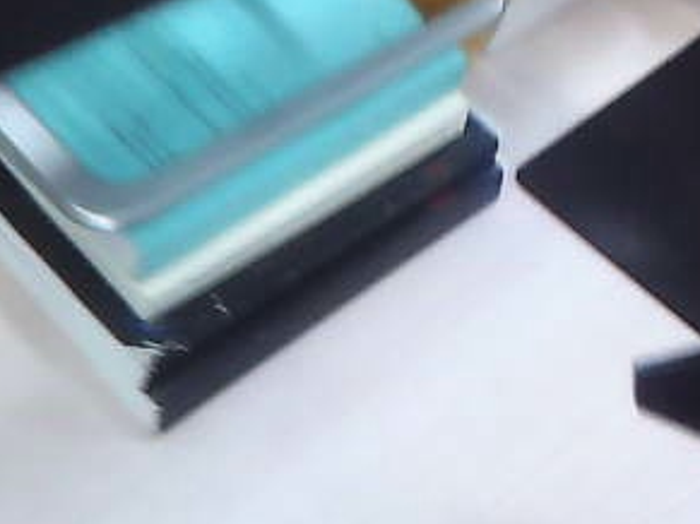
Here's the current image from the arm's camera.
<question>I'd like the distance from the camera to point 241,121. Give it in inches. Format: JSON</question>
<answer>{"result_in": 22.8}</answer>
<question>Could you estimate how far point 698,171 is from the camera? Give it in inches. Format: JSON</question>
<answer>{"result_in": 30.9}</answer>
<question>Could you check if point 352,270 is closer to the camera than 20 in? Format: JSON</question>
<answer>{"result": false}</answer>
